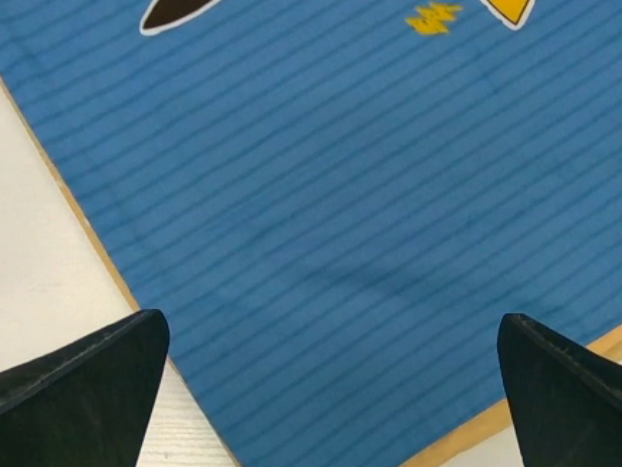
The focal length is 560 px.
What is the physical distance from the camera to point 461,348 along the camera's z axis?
31.3cm

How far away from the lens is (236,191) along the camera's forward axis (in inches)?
12.66

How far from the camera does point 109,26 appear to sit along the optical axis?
1.078 feet

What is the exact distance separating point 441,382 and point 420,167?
0.124 metres

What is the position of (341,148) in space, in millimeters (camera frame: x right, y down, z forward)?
(18, -48, 324)

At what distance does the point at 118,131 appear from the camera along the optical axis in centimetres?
32.3

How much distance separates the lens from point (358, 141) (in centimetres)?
32.4

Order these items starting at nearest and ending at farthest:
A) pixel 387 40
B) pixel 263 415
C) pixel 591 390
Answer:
pixel 591 390 → pixel 263 415 → pixel 387 40

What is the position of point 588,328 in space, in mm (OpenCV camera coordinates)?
(161, 55, 313)

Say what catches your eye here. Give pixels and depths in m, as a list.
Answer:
- skewed blue striped placemat [372,164]: 0.323 m

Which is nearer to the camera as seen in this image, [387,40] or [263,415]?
[263,415]

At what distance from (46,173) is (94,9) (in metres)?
0.096

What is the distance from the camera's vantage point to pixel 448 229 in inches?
12.55

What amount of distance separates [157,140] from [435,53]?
0.168m

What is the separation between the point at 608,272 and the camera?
0.316 m

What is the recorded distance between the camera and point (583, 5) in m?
0.330

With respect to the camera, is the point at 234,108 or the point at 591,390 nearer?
the point at 591,390

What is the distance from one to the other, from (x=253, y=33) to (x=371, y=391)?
21.5 cm
